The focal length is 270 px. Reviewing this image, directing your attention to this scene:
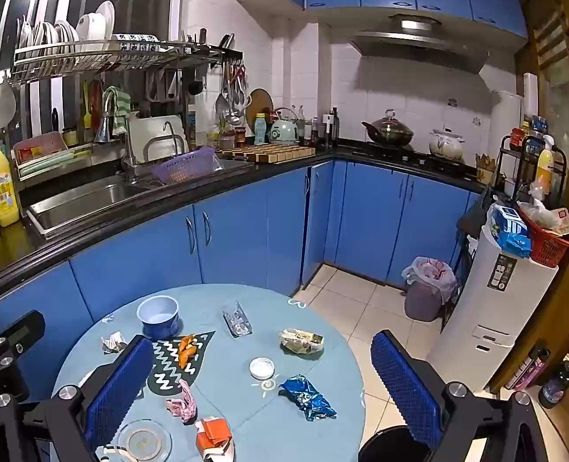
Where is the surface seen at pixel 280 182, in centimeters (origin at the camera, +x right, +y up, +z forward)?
(-1.3, 20.0, 109.8)

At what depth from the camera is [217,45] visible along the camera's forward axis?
1.213 metres

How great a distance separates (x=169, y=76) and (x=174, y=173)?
0.575 meters

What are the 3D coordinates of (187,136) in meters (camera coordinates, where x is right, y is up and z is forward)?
(-0.451, 0.456, 1.167)

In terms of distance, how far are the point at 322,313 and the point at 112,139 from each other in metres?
1.286

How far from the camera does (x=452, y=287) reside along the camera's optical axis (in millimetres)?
1238

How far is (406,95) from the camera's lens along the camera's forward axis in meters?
1.641

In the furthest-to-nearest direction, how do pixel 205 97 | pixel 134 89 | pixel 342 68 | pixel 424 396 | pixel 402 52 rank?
pixel 342 68 → pixel 402 52 → pixel 205 97 → pixel 134 89 → pixel 424 396

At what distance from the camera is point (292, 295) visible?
1.538 meters

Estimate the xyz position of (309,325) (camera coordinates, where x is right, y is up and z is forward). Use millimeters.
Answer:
(52, -187, 512)

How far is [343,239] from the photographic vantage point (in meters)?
1.729

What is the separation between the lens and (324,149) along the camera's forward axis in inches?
67.70

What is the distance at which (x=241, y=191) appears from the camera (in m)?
0.893

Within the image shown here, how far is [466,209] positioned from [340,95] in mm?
1249

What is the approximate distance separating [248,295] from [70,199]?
2.545 feet

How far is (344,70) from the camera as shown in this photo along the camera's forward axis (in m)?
1.788

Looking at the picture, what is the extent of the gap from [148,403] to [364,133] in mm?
2062

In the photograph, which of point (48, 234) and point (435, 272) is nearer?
point (48, 234)

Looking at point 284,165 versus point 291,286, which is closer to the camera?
point 284,165

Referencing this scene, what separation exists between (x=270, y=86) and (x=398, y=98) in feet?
3.045

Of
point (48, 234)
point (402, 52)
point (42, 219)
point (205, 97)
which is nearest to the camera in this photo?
point (48, 234)

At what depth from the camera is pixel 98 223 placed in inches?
19.17

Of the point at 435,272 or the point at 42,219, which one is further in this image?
the point at 435,272
